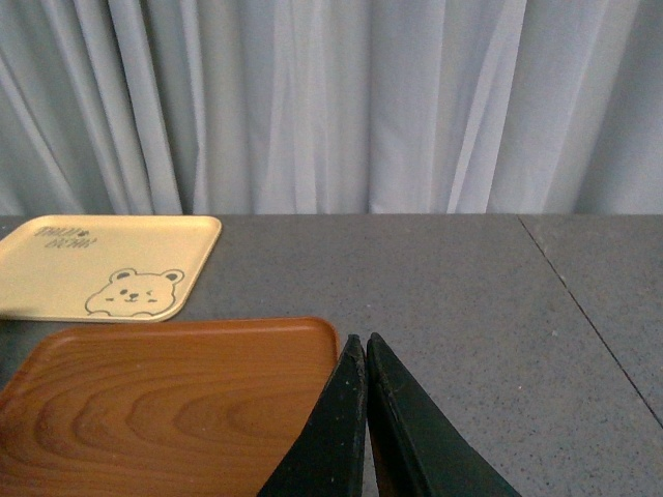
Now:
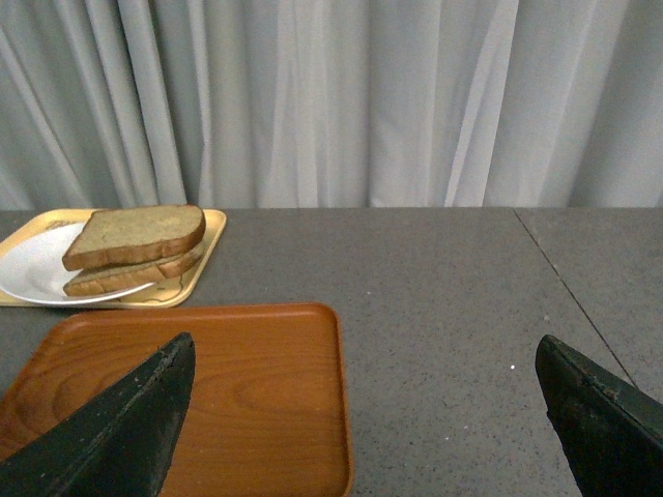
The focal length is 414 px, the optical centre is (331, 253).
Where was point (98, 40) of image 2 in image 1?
[88, 41]
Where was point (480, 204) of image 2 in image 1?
[483, 210]
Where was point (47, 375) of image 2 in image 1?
[30, 395]
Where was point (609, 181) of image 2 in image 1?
[617, 187]
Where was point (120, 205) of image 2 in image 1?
[113, 210]
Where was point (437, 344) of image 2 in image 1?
[441, 362]
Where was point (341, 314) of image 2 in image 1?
[340, 328]
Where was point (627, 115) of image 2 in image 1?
[637, 119]
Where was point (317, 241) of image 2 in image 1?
[315, 250]
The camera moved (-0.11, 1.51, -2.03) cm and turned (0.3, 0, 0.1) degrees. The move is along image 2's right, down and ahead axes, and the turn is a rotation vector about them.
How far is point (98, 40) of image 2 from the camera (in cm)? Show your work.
Match in image 1: (88, 41)
Lens distortion: small
With the camera's turn undone = (88, 41) rotated by (-0.3, 0, -0.1) degrees = (88, 44)
Parallax in x = 88 − 98 = -10 px
Pixels from centre = 88 − 331 = -243 px
Depth = (focal length × move right − pixels from centre × move ahead) / parallax = (414 × (-0.11) − (-243) × (-2.03)) / (-10) = (-45.54 − 493.29) / (-10) = -538.83 / (-10) = 53.9 cm
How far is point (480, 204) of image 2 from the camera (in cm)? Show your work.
Match in image 1: (483, 210)
Lens distortion: small
With the camera's turn undone = (483, 210) rotated by (-0.3, 0, -0.1) degrees = (483, 212)
Parallax in y = 212 − 204 = 8 px, too small to triangulate
Estimated depth ≈ 67.2 cm
